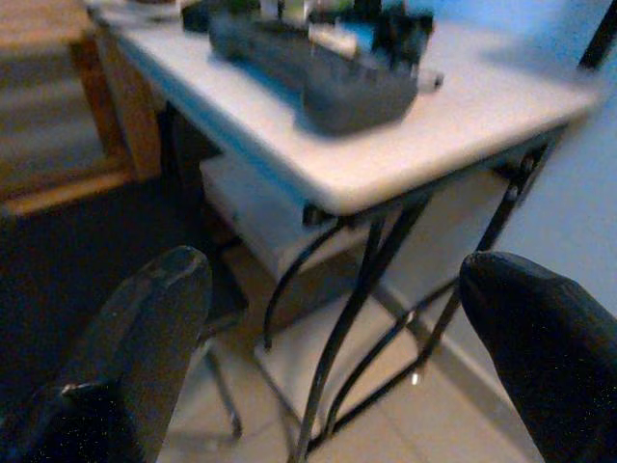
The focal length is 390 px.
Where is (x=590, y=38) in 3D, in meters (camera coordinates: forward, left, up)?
(0.444, -0.324, 0.220)

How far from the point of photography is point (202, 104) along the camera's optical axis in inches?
12.21

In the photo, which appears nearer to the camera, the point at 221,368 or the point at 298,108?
the point at 298,108

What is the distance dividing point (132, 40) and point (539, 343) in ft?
1.502

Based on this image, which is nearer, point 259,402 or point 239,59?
point 239,59

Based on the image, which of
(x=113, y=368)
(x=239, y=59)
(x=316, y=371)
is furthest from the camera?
(x=316, y=371)

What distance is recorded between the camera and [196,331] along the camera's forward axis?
0.312ft

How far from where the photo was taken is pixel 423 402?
0.844 m

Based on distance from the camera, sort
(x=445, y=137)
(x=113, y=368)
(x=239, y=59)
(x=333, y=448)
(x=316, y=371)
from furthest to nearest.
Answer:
(x=333, y=448) > (x=316, y=371) > (x=239, y=59) > (x=445, y=137) > (x=113, y=368)

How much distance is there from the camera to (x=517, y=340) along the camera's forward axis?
0.079 metres

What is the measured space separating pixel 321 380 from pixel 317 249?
260 millimetres

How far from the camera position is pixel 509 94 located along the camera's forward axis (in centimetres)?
36.0

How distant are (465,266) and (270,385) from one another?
32.22 inches

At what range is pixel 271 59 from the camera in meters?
0.292

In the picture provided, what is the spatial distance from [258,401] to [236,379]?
6.9 centimetres

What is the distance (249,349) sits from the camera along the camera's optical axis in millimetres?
897

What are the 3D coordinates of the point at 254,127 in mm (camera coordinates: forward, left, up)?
(269, 38, 70)

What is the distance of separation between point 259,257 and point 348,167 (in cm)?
52.6

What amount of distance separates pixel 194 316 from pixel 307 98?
189mm

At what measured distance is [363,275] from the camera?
44.5 centimetres

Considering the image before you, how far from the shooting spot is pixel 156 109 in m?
0.761

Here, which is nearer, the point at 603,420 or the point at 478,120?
the point at 603,420

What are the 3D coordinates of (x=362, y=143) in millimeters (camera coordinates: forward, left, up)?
(262, -36, 58)
